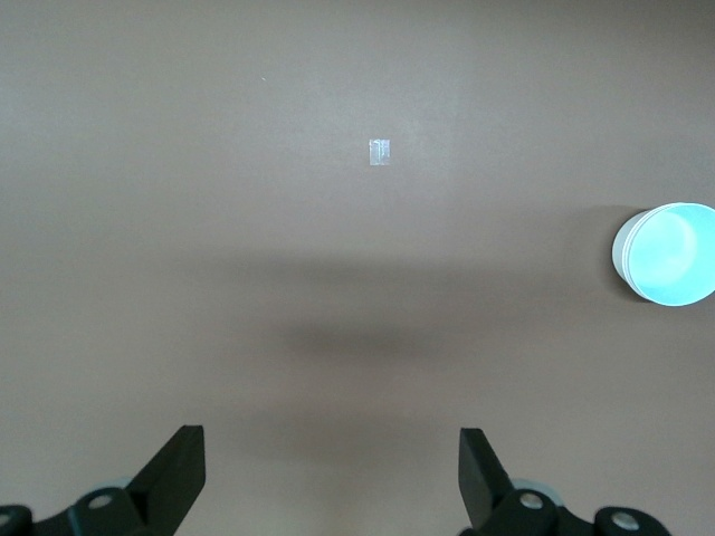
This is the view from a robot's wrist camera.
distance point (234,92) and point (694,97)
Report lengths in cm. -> 53.8
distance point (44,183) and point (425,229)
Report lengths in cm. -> 47.5
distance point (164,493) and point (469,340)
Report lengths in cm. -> 48.5
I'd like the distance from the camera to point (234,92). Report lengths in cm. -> 50.6
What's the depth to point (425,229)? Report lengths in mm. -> 537
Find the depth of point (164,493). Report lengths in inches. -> 4.7
